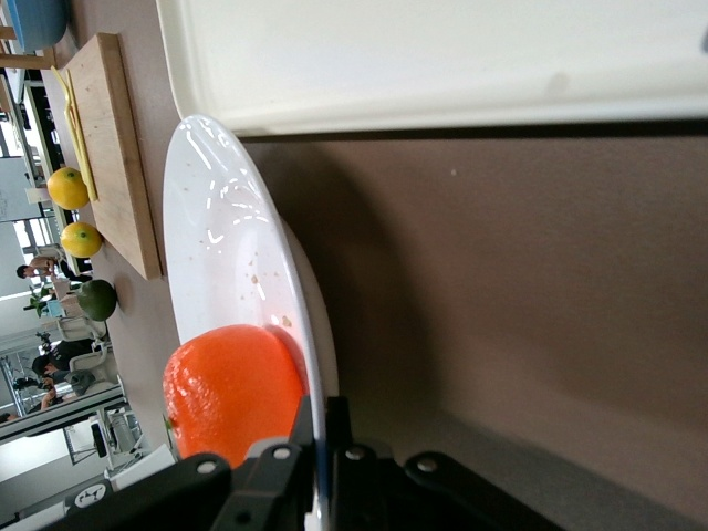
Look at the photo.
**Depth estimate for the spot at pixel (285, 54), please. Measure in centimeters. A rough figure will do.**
18

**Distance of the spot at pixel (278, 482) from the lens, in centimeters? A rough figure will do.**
10

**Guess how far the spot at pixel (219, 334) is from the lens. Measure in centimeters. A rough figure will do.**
20

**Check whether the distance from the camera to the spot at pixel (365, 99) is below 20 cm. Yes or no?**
Yes

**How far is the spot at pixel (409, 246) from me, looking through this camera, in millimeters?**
147

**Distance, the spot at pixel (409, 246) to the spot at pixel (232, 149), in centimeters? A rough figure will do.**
8

